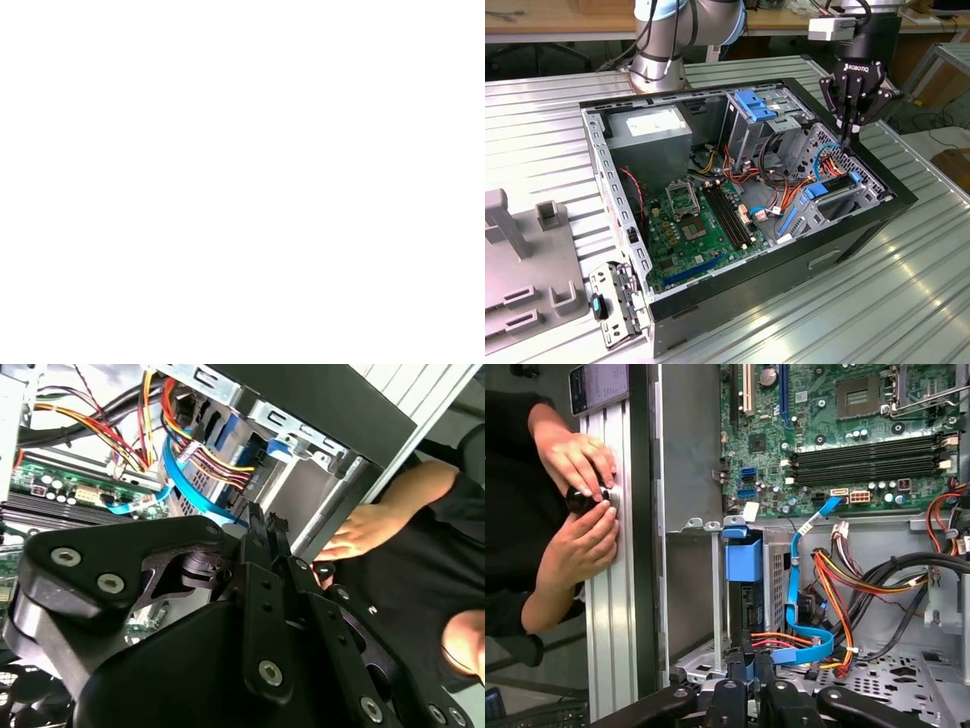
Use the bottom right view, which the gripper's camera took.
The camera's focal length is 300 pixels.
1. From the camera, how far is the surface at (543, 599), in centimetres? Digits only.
53.4
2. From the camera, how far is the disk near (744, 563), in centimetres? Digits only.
22.1
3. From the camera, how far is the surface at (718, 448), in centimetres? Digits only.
38.4
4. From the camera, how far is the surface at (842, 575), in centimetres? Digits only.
26.8
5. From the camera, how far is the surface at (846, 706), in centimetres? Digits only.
10.2
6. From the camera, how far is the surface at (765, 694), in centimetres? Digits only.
11.7
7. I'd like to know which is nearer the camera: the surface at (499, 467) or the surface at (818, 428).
surface at (818, 428)
